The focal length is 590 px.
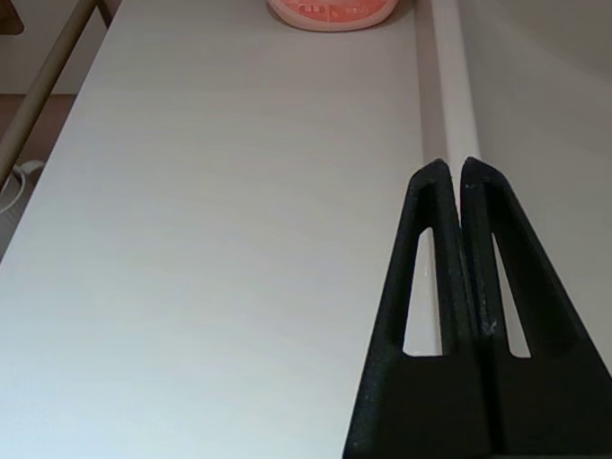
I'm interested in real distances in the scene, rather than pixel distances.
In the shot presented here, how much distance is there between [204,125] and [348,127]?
0.098 meters

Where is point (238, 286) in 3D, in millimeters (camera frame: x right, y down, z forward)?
(-36, 32, 336)

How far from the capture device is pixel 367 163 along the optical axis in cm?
37.7

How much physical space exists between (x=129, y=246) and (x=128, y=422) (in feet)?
0.342

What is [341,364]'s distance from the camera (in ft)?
0.989

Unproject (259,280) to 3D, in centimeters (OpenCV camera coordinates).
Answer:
(-2.5, 2.9, 33.7)

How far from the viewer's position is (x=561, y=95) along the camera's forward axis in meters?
0.451

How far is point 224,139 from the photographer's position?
40.0 centimetres

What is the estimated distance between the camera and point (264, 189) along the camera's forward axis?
1.224 ft

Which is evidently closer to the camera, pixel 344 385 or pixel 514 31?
pixel 344 385

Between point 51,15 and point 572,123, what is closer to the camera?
point 572,123

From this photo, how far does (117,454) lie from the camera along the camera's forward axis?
29.1 centimetres

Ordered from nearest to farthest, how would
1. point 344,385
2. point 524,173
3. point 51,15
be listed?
point 344,385
point 524,173
point 51,15

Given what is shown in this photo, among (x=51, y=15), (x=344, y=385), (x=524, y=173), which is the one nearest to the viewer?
(x=344, y=385)

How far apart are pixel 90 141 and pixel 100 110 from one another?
1.09 inches

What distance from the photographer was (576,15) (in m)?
0.436

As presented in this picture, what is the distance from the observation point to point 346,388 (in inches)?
11.56

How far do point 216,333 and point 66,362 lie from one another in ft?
0.246

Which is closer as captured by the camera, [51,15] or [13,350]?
[13,350]

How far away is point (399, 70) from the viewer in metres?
0.422

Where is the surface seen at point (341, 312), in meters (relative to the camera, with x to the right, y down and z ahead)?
(0.021, 0.045, 0.318)

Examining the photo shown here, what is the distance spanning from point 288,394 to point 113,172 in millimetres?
189

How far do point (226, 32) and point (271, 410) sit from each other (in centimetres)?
29.8
